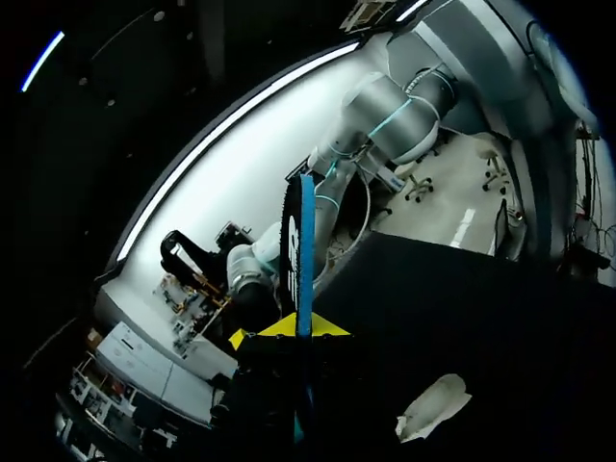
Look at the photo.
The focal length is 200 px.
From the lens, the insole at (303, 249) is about 90 millimetres away.
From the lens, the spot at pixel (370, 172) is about 2972 millimetres away.
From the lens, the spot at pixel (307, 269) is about 90 millimetres away.
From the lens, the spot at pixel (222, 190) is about 2878 millimetres away.
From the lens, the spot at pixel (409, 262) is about 674 millimetres away.
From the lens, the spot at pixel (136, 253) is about 2596 millimetres away.
